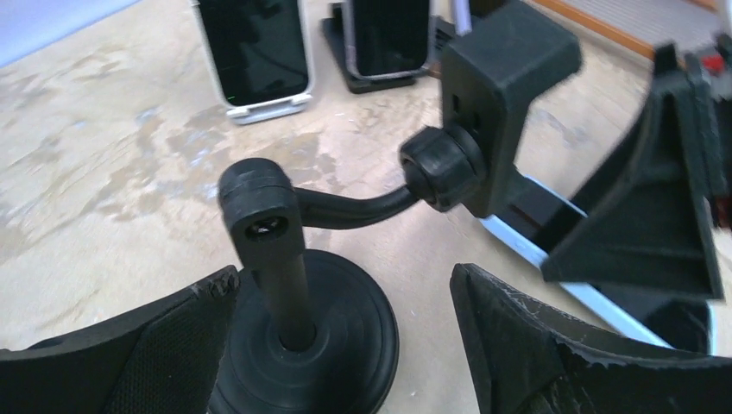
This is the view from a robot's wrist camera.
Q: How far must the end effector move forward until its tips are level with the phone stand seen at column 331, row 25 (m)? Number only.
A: 0.32
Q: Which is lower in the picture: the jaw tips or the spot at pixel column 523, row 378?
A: the spot at pixel column 523, row 378
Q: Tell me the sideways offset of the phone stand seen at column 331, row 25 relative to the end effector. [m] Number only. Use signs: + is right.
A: -0.03
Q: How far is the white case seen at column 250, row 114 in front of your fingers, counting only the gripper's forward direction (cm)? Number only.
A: 18
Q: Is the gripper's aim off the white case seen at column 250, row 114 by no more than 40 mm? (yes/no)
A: no
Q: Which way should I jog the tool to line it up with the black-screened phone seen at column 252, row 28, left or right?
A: left
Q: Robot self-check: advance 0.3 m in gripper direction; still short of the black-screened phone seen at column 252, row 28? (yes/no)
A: no
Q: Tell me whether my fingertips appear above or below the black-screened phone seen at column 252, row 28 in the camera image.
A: below
